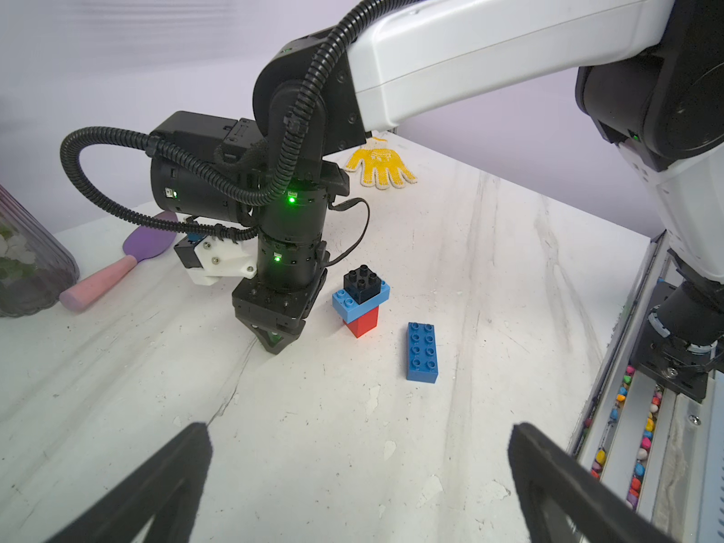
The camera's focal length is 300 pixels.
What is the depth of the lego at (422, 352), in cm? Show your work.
True size ≈ 6.6 cm
Edge pixels: (422, 381), (423, 324)
Size in pixels = √((423 - 422)² + (381 - 324)²) = 57 px
Distance = focal length · true size / size in pixels = 300 · 6.6 / 57 = 34.7 cm
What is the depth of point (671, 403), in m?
0.350
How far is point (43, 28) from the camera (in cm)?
40.0
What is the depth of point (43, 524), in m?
0.240
